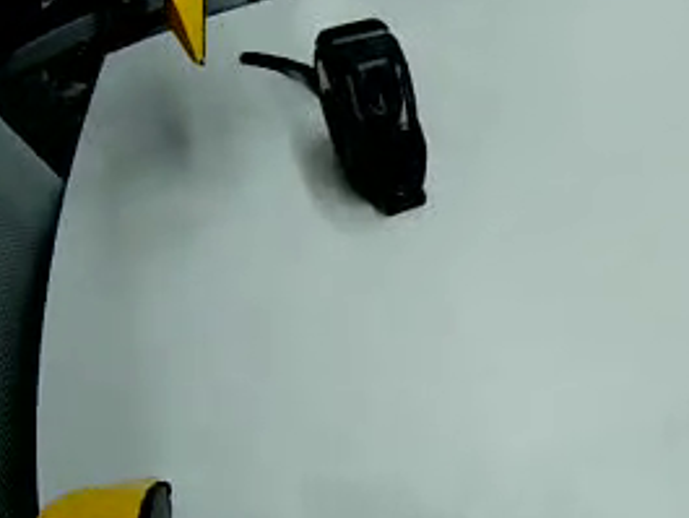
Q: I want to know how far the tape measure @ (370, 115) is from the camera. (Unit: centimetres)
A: Around 28.1 centimetres.
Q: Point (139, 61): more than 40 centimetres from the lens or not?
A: Yes.
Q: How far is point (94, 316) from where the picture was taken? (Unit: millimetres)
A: Its depth is about 287 millimetres.
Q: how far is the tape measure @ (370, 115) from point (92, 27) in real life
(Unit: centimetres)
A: Roughly 96.5 centimetres in a straight line.
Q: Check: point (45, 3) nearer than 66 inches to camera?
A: Yes.
